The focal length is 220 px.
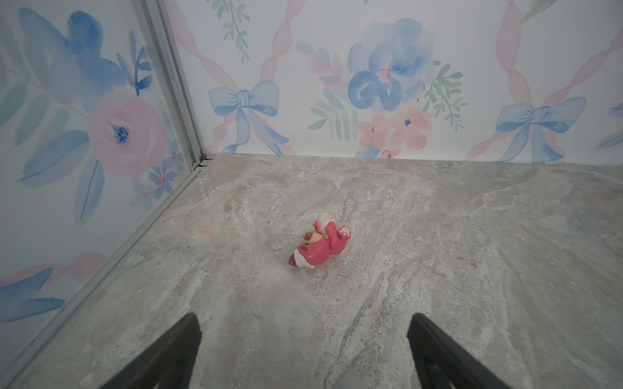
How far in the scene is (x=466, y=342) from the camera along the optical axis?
183mm

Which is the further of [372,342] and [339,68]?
[339,68]

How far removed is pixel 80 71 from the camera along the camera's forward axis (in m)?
0.270

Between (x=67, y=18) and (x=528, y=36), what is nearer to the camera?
(x=67, y=18)

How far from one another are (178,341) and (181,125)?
18.30 inches

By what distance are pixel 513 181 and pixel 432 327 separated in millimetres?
431

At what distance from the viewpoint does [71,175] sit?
0.262 meters

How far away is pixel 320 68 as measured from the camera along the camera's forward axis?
1.322ft

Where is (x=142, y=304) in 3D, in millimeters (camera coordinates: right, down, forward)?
(-158, 95, 210)

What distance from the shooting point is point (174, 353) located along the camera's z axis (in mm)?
76

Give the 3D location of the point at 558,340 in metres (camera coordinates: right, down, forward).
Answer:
(0.214, 0.112, 0.185)

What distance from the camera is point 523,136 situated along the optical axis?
438mm

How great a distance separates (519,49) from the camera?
36.8cm

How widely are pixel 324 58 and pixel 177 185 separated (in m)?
0.367

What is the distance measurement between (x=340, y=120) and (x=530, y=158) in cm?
40.7

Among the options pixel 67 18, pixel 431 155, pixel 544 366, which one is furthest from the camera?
pixel 431 155

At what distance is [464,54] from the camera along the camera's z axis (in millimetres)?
377

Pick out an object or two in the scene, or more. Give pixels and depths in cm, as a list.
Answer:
- pink toy (320, 244): 22.6 cm
